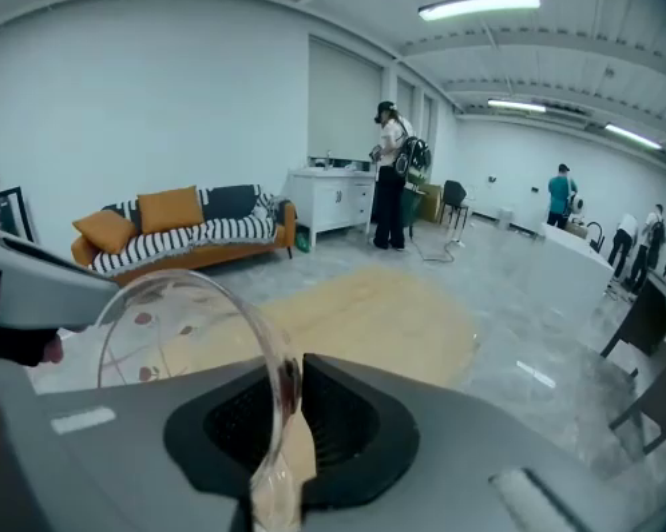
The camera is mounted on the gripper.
Locate a white counter with one point.
column 336, row 191
Find the orange sofa and give the pixel.
column 189, row 231
